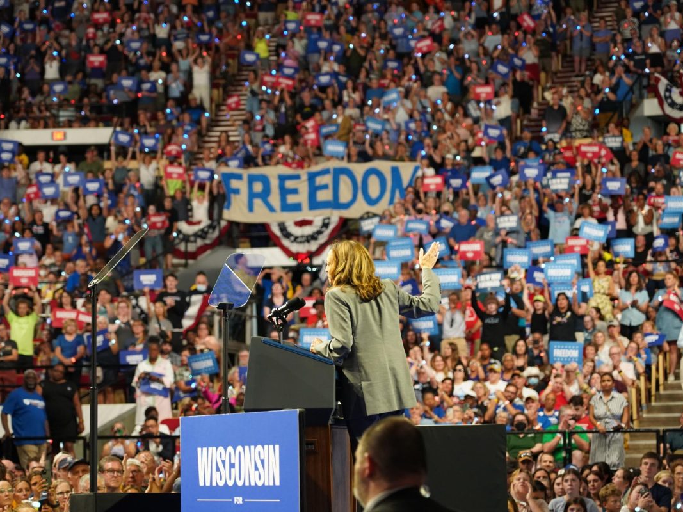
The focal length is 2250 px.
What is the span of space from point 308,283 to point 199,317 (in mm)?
1525

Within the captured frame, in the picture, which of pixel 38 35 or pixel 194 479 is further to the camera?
pixel 38 35

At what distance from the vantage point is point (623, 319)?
26358 millimetres

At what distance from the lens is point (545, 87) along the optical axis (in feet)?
124

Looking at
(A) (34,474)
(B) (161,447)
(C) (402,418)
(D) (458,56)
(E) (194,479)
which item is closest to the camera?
(C) (402,418)

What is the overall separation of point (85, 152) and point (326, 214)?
362 inches

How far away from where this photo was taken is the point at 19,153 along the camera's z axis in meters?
39.1

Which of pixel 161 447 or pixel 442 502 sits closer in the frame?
pixel 442 502

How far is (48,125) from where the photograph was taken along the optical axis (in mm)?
40243

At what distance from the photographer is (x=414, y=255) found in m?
28.9

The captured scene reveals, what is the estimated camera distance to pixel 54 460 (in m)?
20.6

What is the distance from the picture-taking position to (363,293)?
34.8ft

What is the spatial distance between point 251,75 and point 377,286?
2841 centimetres

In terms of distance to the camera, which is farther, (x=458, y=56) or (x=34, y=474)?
(x=458, y=56)

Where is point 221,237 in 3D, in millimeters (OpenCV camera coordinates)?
(-1832, -279, 34506)

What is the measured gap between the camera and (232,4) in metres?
43.4

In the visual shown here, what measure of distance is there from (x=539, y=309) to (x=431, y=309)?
15389 millimetres

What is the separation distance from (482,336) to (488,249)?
2.98 metres

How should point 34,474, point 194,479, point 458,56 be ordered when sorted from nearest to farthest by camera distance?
point 194,479 → point 34,474 → point 458,56

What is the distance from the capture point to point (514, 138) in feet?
115

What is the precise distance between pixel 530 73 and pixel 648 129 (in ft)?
16.9

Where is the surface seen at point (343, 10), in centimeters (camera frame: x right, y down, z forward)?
(3, -444, 4077)

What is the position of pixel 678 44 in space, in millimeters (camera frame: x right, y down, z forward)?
(5216, -3277, 34964)
